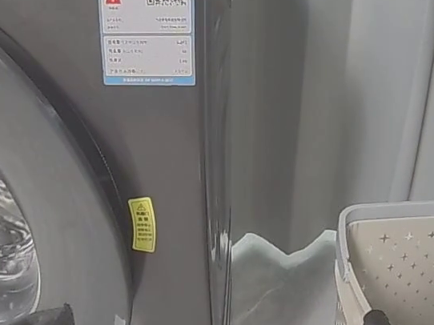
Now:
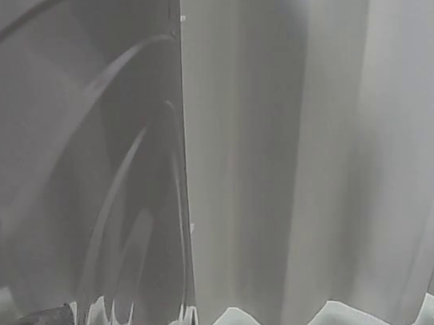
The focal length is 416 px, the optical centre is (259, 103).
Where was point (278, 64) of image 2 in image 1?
[289, 35]
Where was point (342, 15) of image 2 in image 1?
[334, 2]
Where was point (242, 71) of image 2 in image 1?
[263, 41]
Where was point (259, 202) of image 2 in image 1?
[274, 138]
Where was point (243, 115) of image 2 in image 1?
[263, 73]
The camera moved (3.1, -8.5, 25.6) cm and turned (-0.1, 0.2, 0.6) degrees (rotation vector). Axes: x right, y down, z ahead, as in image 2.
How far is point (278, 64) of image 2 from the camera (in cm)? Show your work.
In image 1: (289, 35)
Lens distortion: small
Without the rotation = (289, 35) rotated by (0.1, -0.2, -0.6) degrees = (287, 34)
Shift in y = 34 − 64 = -30 px
Pixels from centre = 34 − 103 = -69 px
Depth = (focal length × move down − pixels from centre × move ahead) ÷ shift = (416 × (-8.5) − (-69) × 25.6) ÷ (-30) = (-3536 − (-1766.4)) ÷ (-30) = -1769.6 ÷ (-30) = 59.0 cm
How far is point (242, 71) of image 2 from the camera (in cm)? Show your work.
In image 1: (263, 41)
Lens distortion: small
Without the rotation = (263, 41) rotated by (0.1, -0.2, -0.6) degrees = (261, 40)
Shift in y = 40 − 71 = -31 px
Pixels from centre = 40 − 103 = -63 px
Depth = (focal length × move down − pixels from centre × move ahead) ÷ shift = (416 × (-8.5) − (-63) × 25.6) ÷ (-31) = (-3536 − (-1612.8)) ÷ (-31) = -1923.2 ÷ (-31) = 62.0 cm
